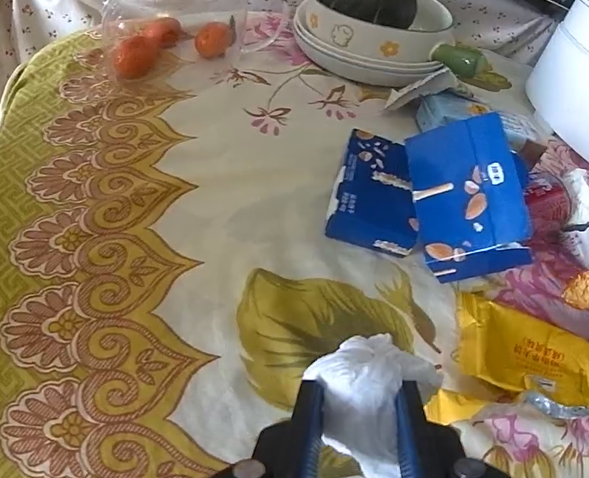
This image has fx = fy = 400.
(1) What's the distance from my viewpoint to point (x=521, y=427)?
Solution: about 0.196 metres
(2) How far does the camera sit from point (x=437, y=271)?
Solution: about 0.247 metres
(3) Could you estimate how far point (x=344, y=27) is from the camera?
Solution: about 0.329 metres
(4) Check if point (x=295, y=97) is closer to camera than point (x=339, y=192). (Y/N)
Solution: N
